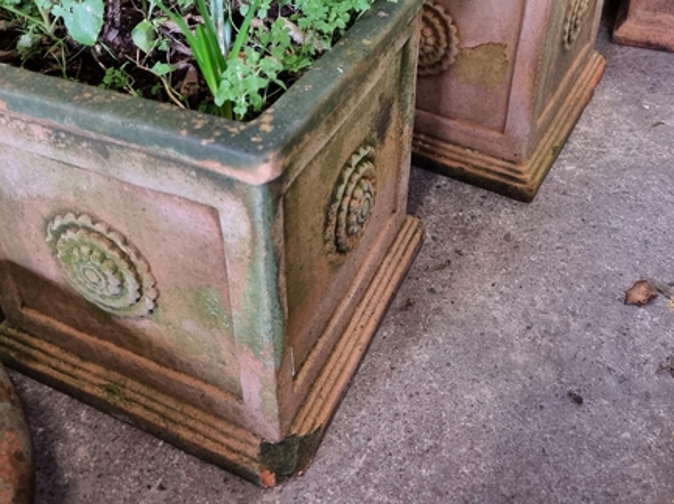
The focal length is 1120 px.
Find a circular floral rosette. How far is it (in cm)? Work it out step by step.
Position in the image: (352, 203)
Edge pixels: (338, 254), (368, 147)
Span in the image = √((368 - 338)² + (254 - 147)²) = 111 px
Physical span ≈ 11.5 cm
Distance from the camera = focal length · physical span / span in the image = 1120 · 11.5 / 111 = 116.0 cm
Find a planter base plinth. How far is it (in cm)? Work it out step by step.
Position in the image: (201, 422)
Edge pixels: (5, 363), (360, 360)
Span in the image = √((360 - 5)² + (363 - 360)²) = 355 px
Physical span ≈ 37.4 cm
Distance from the camera = focal length · physical span / span in the image = 1120 · 37.4 / 355 = 118.0 cm
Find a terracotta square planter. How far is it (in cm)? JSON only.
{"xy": [512, 35], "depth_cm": 141.6}
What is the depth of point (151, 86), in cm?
107.1
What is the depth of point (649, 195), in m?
1.51
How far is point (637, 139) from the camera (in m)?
1.63
